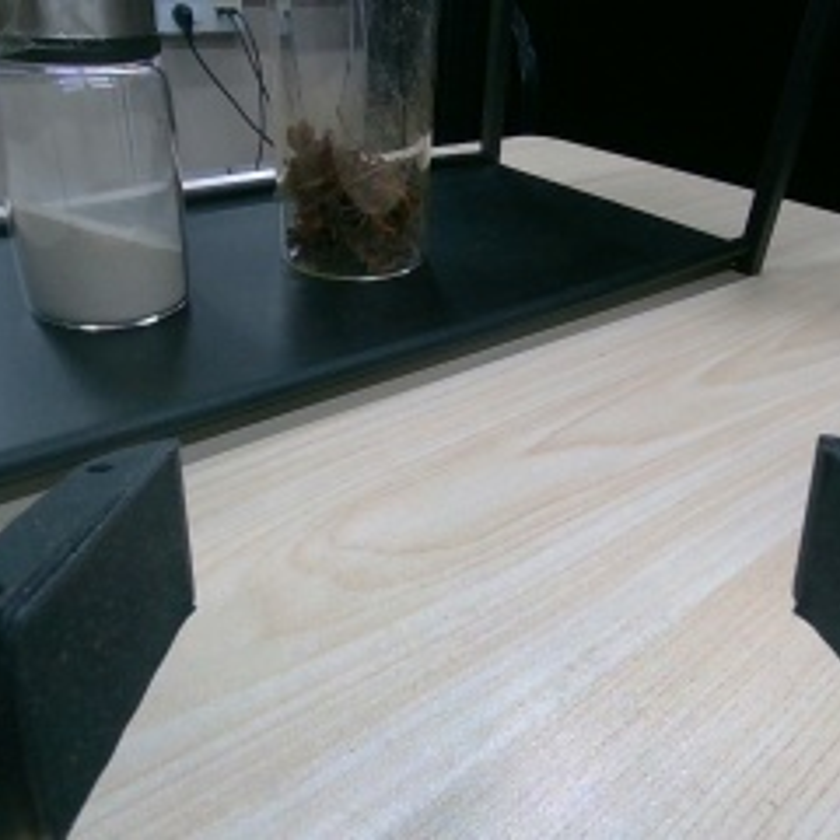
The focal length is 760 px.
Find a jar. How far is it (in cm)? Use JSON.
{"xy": [75, 89], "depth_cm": 22.6}
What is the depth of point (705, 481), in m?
0.224
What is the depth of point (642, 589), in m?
0.184
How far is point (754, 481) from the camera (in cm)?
22.5
